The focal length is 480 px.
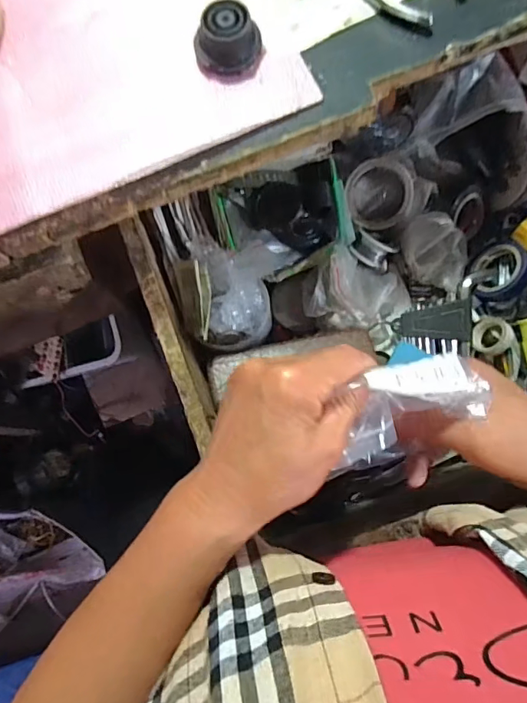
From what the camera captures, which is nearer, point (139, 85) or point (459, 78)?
point (139, 85)

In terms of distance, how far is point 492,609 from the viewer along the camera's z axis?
0.732 feet

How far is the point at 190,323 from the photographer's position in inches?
16.84

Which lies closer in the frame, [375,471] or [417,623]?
[417,623]

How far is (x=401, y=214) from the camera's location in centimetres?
44.3

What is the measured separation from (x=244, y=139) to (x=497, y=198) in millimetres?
273

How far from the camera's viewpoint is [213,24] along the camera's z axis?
286 millimetres

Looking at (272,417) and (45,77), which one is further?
(45,77)

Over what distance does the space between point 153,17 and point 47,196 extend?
5.49 inches

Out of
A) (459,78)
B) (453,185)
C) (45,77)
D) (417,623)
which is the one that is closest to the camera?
(417,623)

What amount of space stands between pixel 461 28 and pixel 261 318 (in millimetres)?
239

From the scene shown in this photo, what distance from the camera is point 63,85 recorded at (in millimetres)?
312

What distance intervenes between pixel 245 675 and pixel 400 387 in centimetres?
16.1

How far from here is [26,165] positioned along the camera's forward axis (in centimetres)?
29.2

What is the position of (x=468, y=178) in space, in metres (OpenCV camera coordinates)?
(0.176, -0.148, 0.429)

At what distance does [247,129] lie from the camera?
0.969 ft

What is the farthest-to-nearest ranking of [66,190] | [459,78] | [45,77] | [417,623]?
[459,78] > [45,77] > [66,190] > [417,623]

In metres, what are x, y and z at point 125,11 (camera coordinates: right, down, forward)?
(-0.089, -0.219, 0.320)

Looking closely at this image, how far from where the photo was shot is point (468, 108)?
1.287 ft

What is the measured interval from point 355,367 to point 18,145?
9.67 inches

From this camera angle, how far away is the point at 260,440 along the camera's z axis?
0.248 meters

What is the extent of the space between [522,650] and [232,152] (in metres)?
0.295

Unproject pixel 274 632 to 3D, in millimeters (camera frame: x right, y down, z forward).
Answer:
(5, 131, 220)
